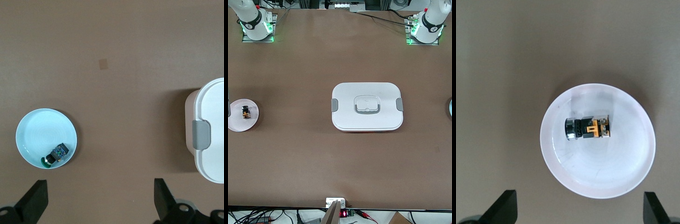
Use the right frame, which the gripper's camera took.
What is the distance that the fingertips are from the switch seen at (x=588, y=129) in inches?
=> Approx. 6.2 inches.
